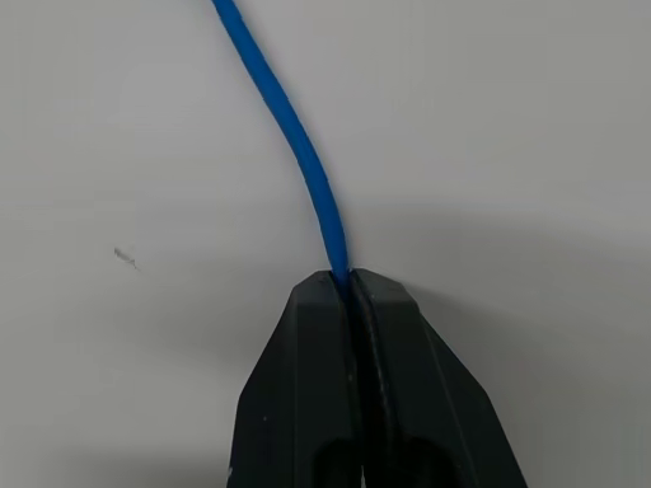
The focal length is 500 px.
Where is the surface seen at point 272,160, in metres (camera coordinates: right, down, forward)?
(-0.011, -0.017, 0.101)

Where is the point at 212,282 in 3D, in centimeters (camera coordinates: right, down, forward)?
(-2.3, 0.8, 9.9)

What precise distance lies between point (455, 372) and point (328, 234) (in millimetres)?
36

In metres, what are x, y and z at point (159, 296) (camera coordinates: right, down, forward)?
(-0.033, 0.011, 0.099)

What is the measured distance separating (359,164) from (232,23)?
0.037 m

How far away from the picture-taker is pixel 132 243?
0.100m

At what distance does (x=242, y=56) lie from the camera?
0.098 metres

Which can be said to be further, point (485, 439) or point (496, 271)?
point (496, 271)

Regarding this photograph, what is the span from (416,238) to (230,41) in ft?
0.179

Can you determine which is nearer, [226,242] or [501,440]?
[501,440]

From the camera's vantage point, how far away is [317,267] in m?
0.100

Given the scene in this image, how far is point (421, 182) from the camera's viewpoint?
0.099 meters

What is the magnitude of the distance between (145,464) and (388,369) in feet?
0.188

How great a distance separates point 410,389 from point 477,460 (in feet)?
0.036

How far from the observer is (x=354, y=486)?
6.2 centimetres

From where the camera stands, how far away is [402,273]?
98 mm

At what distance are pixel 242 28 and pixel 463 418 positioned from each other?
3.13 inches

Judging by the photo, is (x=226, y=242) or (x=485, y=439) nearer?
(x=485, y=439)

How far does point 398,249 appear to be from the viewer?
0.098 meters

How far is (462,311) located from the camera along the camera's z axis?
3.87 inches

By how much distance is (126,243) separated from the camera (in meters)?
0.100
